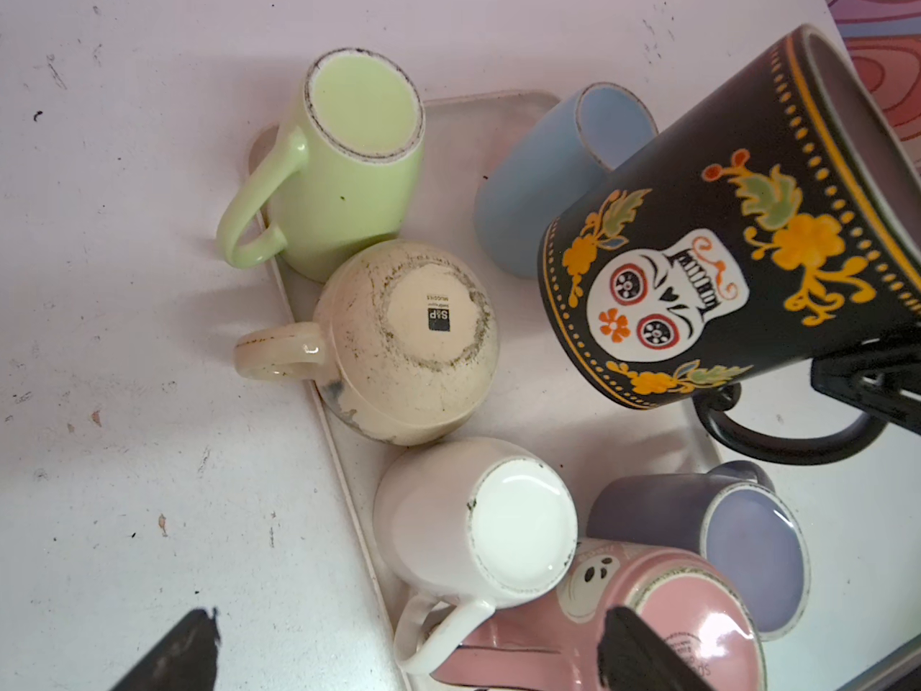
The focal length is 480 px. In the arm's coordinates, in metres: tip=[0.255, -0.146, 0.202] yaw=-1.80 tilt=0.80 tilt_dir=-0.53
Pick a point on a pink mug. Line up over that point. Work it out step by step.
Pink mug: pixel (532, 649)
Going straight down, the gripper lands at: (302, 562)
Gap right in the picture ≈ 0.092 m
Gap up in the picture ≈ -0.030 m
Picture right, in the arm's axes = (cos(yaw), sin(yaw)) = (cos(-1.80), sin(-1.80)) = (-0.227, -0.974)
Picture up, in the arm's axes = (-sin(yaw), cos(yaw)) = (0.974, -0.227)
Move = gap right * picture right + gap up * picture up = 0.092 * (-0.227, -0.974) + (-0.030) * (0.974, -0.227) = (-0.050, -0.083) m
Target = tip + move = (0.255, -0.146) + (-0.050, -0.083) = (0.205, -0.229) m
Length of the move = sqrt((-0.050)^2 + (-0.083)^2) = 0.097 m
Lined up before the move (within 0.02 m)? 0.097 >= 0.02, so no
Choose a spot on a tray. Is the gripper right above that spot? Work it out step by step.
Tray: pixel (599, 442)
Going straight down, the gripper lands at: (302, 562)
Gap right in the picture ≈ 0.202 m
Gap up in the picture ≈ 0.070 m
Picture right, in the arm's axes = (cos(yaw), sin(yaw)) = (cos(-1.80), sin(-1.80)) = (-0.227, -0.974)
Picture up, in the arm's axes = (-sin(yaw), cos(yaw)) = (0.974, -0.227)
Move = gap right * picture right + gap up * picture up = 0.202 * (-0.227, -0.974) + 0.070 * (0.974, -0.227) = (0.022, -0.213) m
Target = tip + move = (0.255, -0.146) + (0.022, -0.213) = (0.277, -0.359) m
Length of the move = sqrt(0.022^2 + (-0.213)^2) = 0.214 m
Lined up (within 0.02 m)? 0.214 >= 0.02, so no
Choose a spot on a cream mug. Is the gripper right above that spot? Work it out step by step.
Cream mug: pixel (398, 346)
Going straight down, the gripper lands at: (302, 562)
Gap right in the picture ≈ 0.027 m
Gap up in the picture ≈ 0.092 m
Picture right, in the arm's axes = (cos(yaw), sin(yaw)) = (cos(-1.80), sin(-1.80)) = (-0.227, -0.974)
Picture up, in the arm's axes = (-sin(yaw), cos(yaw)) = (0.974, -0.227)
Move = gap right * picture right + gap up * picture up = 0.027 * (-0.227, -0.974) + 0.092 * (0.974, -0.227) = (0.083, -0.047) m
Target = tip + move = (0.255, -0.146) + (0.083, -0.047) = (0.338, -0.193) m
Length of the move = sqrt(0.083^2 + (-0.047)^2) = 0.095 m
Lined up (within 0.02 m)? 0.095 >= 0.02, so no
